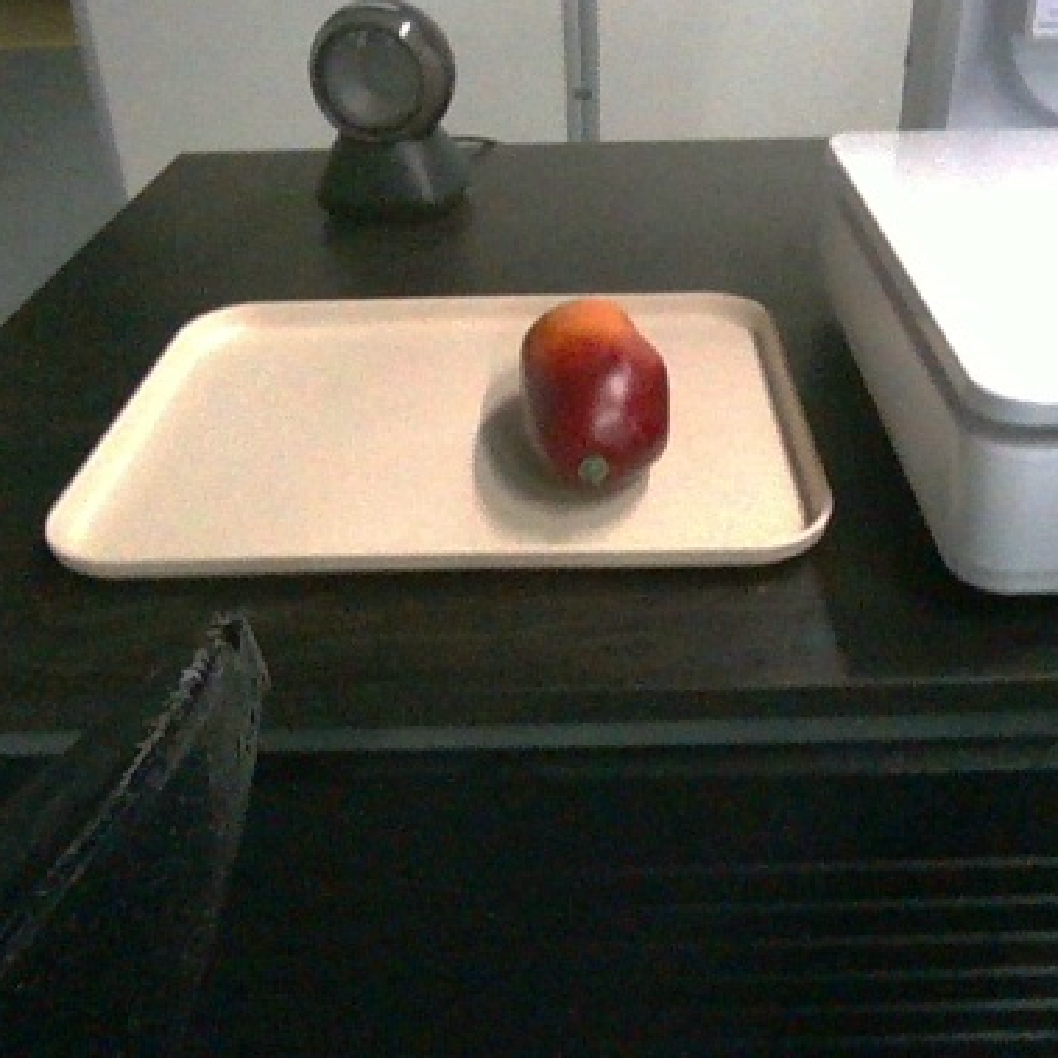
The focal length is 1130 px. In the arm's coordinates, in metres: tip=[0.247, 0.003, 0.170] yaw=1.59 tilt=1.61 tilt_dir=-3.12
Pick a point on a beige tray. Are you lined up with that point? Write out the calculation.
Beige tray: at (294, 436)
Going straight down, the gripper lands: below the picture
Gap right in the picture: about -0.148 m
Gap up in the picture: about 0.360 m
Picture right, in the arm's axes = (cos(yaw), sin(yaw)) = (cos(1.59), sin(1.59)) = (-0.019, 1.000)
Picture up, in the arm's axes = (-sin(yaw), cos(yaw)) = (-1.000, -0.019)
Move = gap right * picture right + gap up * picture up = -0.148 * (-0.019, 1.000) + 0.360 * (-1.000, -0.019) = (-0.357, -0.155) m
Goal = tip + move = (0.247, 0.003) + (-0.357, -0.155) = (-0.110, -0.152) m
Length of the move = sqrt((-0.357)^2 + (-0.155)^2) = 0.389 m
Lined up (within 0.02 m)? 0.389 >= 0.02, so no
